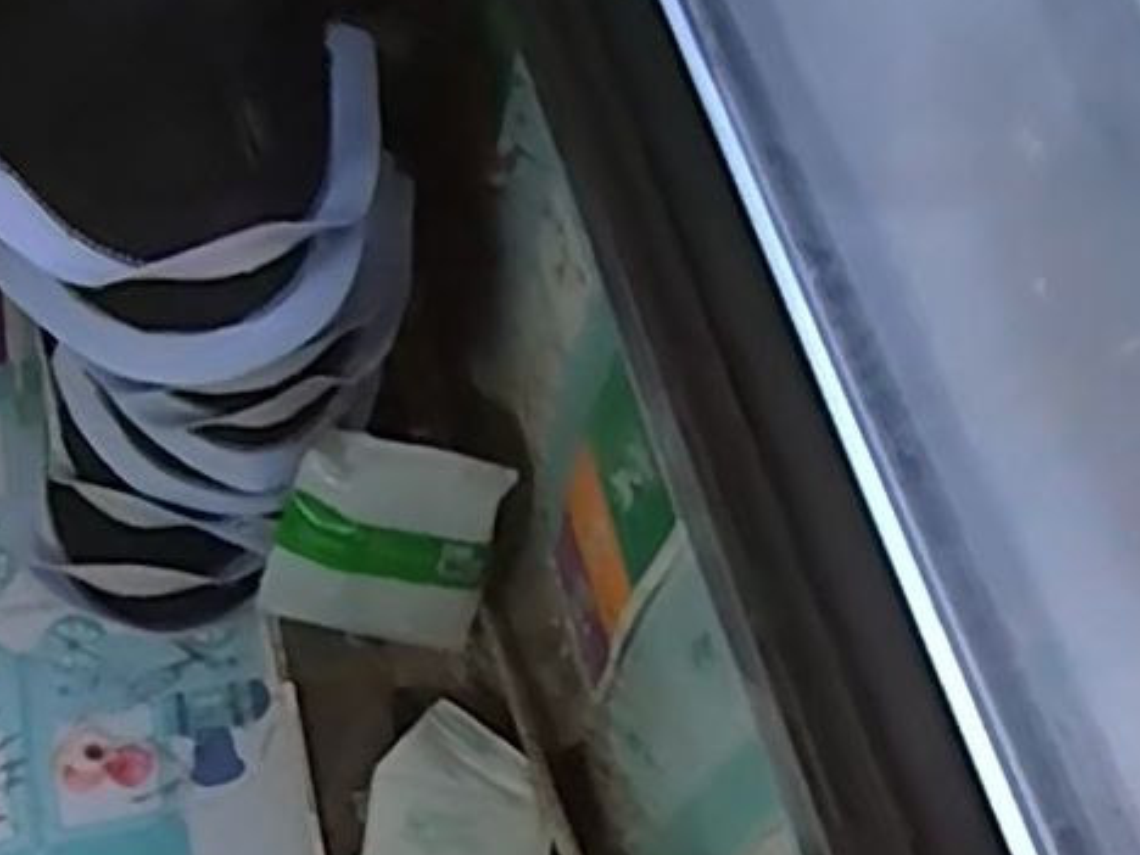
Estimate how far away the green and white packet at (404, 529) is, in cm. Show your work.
Endpoints: (284, 510), (488, 570)
Physical size ≈ 12.5 cm
Size in pixels = √((488 - 284)² + (570 - 510)²) = 213 px
Focal length ≈ 1410 px
Depth = focal length × physical size / size in pixels = 1410 × 12.5 / 213 = 82.7 cm
